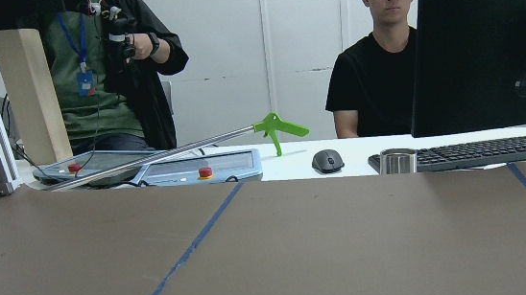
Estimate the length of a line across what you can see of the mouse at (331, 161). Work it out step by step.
Physical size ≈ 7.3 cm
Endpoints: (312, 161), (342, 161)
Apparent size = 342 − 312 = 30 px
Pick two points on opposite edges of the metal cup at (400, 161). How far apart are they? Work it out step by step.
Physical size ≈ 5.4 cm
Endpoints: (380, 161), (416, 161)
Apparent size = 416 − 380 = 36 px
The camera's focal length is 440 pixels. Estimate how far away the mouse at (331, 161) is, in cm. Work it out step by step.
Distance from the camera = focal length × physical size ÷ apparent size = 440 × 7.3 ÷ 30 = 107.1 cm
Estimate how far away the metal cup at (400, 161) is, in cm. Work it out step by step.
Distance from the camera = focal length × physical size ÷ apparent size = 440 × 5.4 ÷ 36 = 66.0 cm
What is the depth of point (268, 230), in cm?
51.5
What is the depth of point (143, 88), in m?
1.688
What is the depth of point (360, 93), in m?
1.639
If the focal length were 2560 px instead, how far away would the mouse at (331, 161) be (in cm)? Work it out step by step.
Distance from the camera = focal length × physical size ÷ apparent size = 2560 × 7.3 ÷ 30 = 622.9 cm
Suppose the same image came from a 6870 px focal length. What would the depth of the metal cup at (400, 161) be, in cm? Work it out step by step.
Distance from the camera = focal length × physical size ÷ apparent size = 6870 × 5.4 ÷ 36 = 1030.5 cm
